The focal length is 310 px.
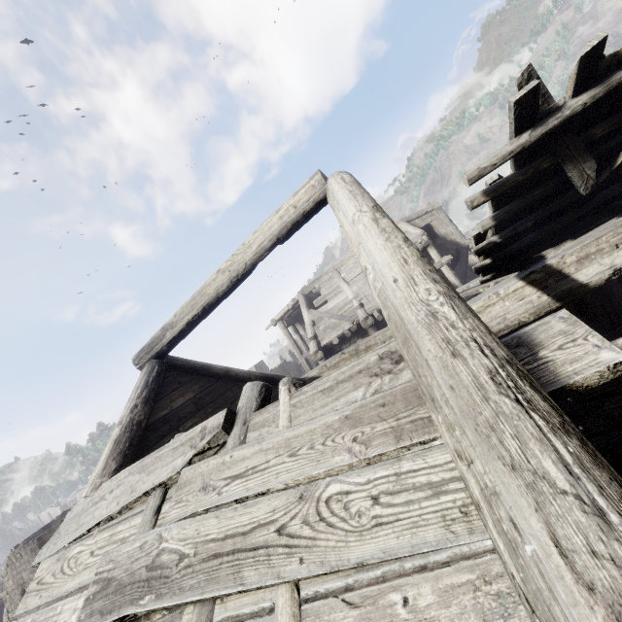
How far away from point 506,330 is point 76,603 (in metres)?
6.96

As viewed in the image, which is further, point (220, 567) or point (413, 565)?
point (220, 567)

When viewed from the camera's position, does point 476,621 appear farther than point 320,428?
No

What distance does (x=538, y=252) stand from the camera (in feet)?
24.1

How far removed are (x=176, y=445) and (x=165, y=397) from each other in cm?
320

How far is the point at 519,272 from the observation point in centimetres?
652

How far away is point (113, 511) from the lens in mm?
2883

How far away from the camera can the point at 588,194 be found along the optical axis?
6.04 meters

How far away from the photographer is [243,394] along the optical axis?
3064 millimetres

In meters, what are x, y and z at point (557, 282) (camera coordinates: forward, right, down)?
(5.71, 4.52, -0.53)

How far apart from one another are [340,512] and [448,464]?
0.59 m

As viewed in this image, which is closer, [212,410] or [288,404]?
[288,404]

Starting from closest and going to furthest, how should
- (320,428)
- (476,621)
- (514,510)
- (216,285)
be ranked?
(514,510) → (476,621) → (320,428) → (216,285)

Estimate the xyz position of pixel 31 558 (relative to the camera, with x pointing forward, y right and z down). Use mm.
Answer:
(23328, -20959, 18553)

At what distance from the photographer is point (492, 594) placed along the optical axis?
1.13 metres

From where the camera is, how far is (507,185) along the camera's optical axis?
5.20 meters

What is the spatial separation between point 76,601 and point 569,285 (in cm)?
778

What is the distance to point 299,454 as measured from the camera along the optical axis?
2018 millimetres

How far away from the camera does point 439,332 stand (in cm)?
158

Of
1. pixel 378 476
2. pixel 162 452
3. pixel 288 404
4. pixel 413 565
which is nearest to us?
pixel 413 565

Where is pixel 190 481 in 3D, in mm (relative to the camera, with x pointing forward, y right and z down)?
(2402, -935, 1318)

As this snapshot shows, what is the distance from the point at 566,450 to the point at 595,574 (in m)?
0.34

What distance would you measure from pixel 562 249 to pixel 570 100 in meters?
3.09
